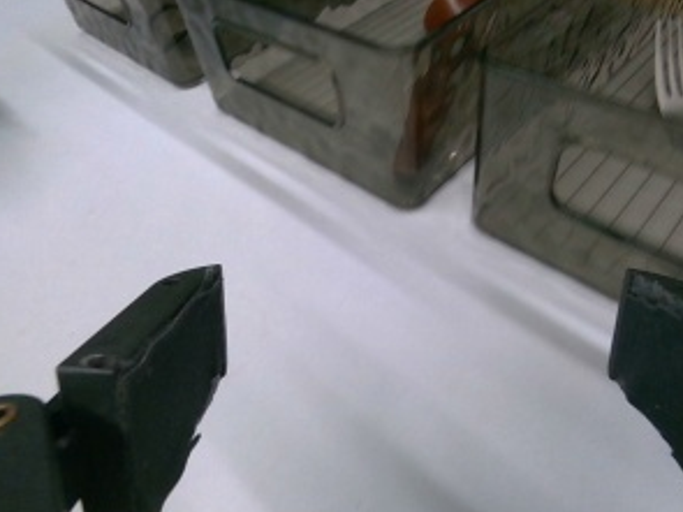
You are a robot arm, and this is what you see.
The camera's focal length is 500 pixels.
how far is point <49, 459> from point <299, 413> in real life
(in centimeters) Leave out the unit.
11.9
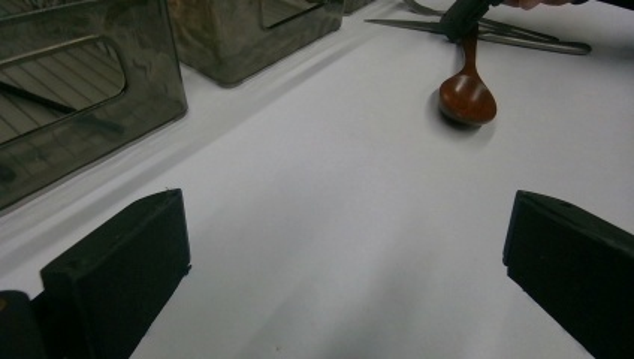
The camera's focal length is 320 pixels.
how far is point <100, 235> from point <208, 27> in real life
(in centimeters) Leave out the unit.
18.2
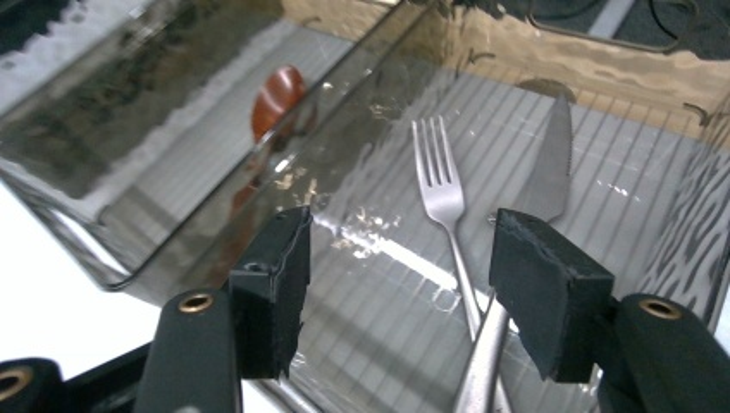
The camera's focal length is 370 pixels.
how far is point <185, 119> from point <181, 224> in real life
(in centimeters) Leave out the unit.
17.9
